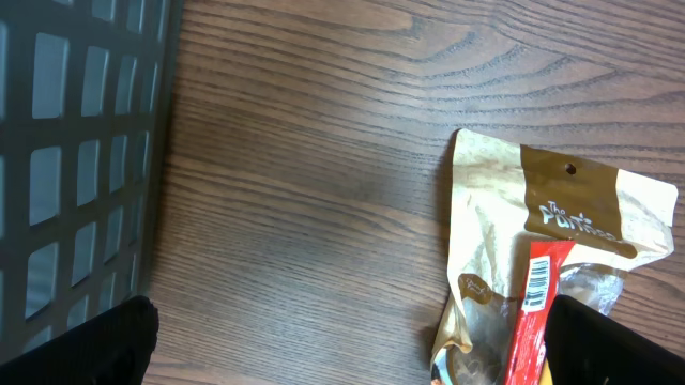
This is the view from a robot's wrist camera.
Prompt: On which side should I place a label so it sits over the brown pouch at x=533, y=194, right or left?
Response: right

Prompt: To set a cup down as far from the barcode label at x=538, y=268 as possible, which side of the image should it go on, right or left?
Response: left

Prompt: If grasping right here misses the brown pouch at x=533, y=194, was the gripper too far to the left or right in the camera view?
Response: left

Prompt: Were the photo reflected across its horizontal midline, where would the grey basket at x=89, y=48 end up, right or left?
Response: left

